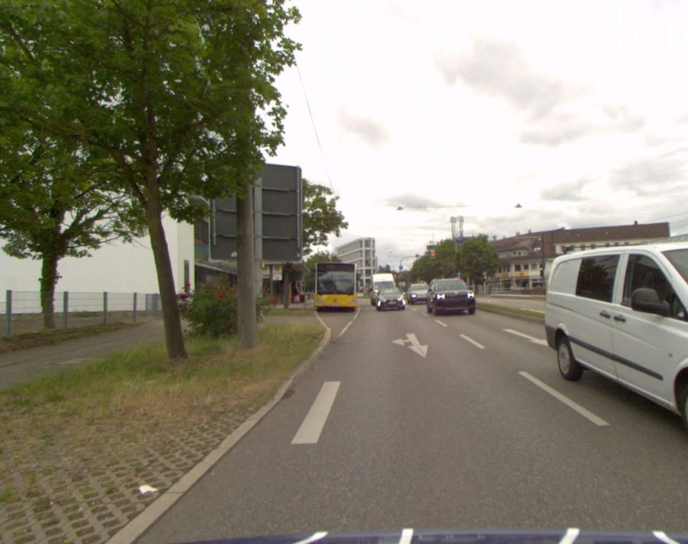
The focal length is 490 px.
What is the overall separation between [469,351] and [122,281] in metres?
23.8

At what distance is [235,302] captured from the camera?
40.9ft

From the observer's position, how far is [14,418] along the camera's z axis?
6.59 m

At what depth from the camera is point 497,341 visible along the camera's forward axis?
501 inches

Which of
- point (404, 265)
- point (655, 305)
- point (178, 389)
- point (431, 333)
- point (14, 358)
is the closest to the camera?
point (655, 305)

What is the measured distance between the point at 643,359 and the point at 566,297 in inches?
89.3

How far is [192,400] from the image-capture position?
270 inches

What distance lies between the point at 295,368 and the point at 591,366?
507 centimetres

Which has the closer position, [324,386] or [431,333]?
[324,386]

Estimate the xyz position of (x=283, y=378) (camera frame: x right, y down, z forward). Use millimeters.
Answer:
(-923, 1762, 8288)

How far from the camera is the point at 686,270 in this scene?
478 centimetres

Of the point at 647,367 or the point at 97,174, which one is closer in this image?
the point at 647,367

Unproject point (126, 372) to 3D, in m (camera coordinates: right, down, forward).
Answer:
(-3.63, 1.73, 8.97)

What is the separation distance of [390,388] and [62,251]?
13.3m

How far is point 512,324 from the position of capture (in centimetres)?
1692

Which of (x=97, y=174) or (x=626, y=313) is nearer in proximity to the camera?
(x=626, y=313)

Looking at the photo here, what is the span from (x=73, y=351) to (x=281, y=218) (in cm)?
642

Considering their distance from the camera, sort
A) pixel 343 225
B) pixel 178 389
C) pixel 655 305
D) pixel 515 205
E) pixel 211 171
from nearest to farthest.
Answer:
pixel 655 305 → pixel 178 389 → pixel 211 171 → pixel 343 225 → pixel 515 205

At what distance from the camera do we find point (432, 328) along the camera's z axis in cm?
1733

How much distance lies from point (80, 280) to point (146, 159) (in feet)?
80.0

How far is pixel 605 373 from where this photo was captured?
17.8 feet

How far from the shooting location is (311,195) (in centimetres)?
2753

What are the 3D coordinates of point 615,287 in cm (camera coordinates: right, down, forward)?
(336, 19, 560)
